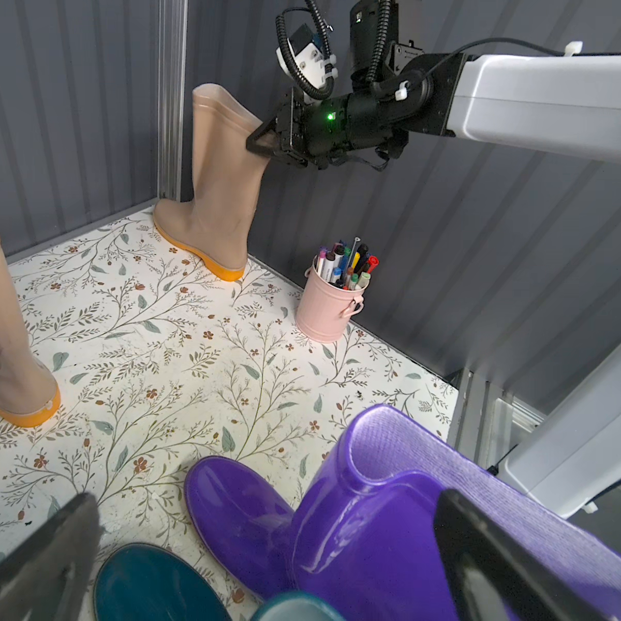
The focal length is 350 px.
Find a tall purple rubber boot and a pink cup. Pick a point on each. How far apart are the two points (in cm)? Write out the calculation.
Tall purple rubber boot: pixel (352, 548), depth ≈ 21.9 cm
Pink cup: pixel (328, 305), depth ≈ 54.9 cm
Offset across the image ≈ 15.4 cm
Depth offset = 54.9 − 21.9 = 33.0 cm
Straight-line distance = √(offset across the image² + depth offset²) = √(15.4² + 33.0²) = 36.4 cm
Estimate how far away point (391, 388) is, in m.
0.564
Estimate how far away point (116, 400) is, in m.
0.452
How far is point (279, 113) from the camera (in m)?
0.411
